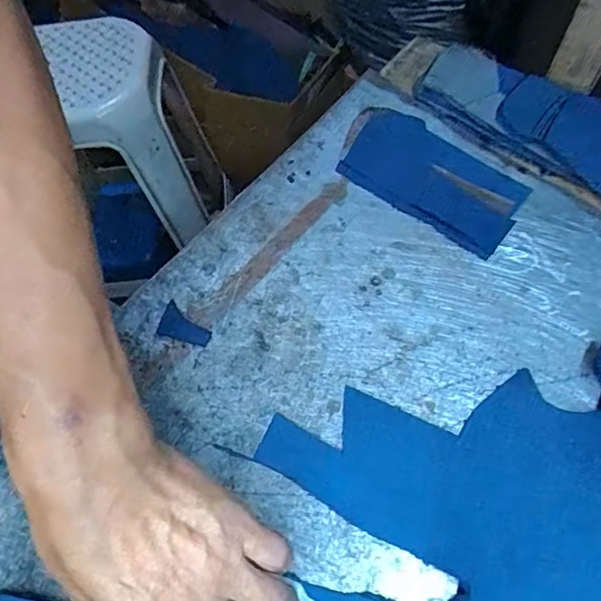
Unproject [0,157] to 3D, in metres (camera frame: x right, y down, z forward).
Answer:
(-0.120, -0.057, 0.223)

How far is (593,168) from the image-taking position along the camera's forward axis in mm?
424

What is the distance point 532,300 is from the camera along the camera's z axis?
392 millimetres

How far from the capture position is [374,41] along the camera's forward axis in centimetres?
129.8

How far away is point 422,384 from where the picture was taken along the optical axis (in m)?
0.369

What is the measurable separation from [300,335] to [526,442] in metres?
0.159

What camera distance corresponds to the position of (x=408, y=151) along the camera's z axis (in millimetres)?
440

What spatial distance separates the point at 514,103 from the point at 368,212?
0.152 meters

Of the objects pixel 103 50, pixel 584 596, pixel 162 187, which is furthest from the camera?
pixel 162 187

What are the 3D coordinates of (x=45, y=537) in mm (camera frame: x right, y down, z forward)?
(-104, 97, 228)

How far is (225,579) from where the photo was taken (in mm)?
253

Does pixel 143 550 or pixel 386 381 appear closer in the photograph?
pixel 143 550

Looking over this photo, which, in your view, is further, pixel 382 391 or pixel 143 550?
pixel 382 391

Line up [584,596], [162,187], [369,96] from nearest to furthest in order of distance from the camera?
[584,596]
[369,96]
[162,187]

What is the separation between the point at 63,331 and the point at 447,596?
0.825 feet

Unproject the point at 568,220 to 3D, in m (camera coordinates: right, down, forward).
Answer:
(0.200, -0.060, 0.416)

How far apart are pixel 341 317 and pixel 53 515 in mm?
223

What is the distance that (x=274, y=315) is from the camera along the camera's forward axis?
392 mm

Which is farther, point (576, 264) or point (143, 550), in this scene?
point (576, 264)

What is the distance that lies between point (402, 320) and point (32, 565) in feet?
0.900

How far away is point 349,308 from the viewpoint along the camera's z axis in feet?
1.287

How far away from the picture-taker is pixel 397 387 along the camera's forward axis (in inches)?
14.49

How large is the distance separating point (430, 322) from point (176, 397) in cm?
18.0
